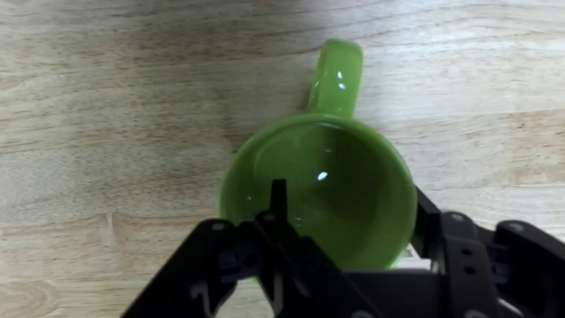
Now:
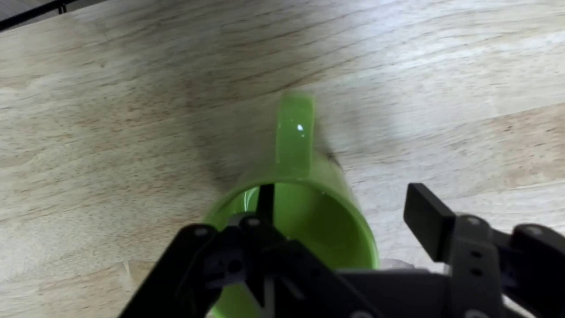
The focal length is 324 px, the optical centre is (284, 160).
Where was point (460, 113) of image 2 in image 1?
[479, 104]
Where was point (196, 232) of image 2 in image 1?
on the gripper
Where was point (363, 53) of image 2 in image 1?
[397, 28]
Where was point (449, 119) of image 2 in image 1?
[468, 108]
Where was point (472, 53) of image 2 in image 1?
[500, 46]
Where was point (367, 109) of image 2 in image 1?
[391, 86]
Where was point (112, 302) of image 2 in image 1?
[86, 257]
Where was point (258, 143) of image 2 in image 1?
[274, 104]
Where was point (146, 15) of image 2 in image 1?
out of view
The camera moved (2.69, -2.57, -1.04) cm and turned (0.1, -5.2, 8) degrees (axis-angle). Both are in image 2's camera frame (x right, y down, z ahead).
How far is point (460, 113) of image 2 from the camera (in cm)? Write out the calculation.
Same point in image 1: (479, 104)
Lens distortion: small
Corrected for the turn = (479, 104) rotated by (-0.1, 5.2, -8) degrees = (511, 71)
Disparity in x = 511 − 460 = 51 px
Pixels from centre = 511 − 284 = 227 px
Depth = (focal length × move right − pixels from centre × move ahead) / disparity = (324 × 2.69 − 227 × (-1.04)) / 51 = (871.56 − (-236.08)) / 51 = 1107.64 / 51 = 21.7 cm
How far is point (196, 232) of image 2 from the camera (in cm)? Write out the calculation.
Same point in image 1: it moves with the camera, so can't triangulate
Depth by eye ≈ 11.2 cm
